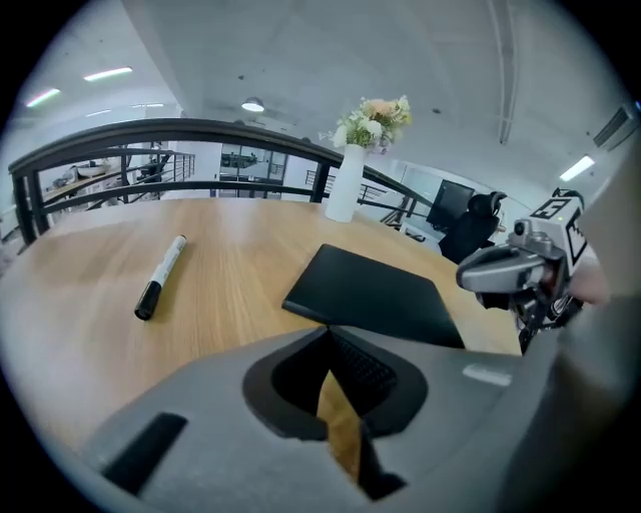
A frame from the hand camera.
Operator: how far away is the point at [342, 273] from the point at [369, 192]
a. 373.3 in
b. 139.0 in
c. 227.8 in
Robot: c.
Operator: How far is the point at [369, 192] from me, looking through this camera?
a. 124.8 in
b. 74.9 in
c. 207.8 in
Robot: c.
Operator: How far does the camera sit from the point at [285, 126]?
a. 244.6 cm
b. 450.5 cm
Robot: b.
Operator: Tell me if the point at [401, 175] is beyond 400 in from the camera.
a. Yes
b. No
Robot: b.
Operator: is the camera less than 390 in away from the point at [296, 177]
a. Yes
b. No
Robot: a.
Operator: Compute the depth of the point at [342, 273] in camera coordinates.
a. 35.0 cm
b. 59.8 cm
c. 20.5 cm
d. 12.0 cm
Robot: c.
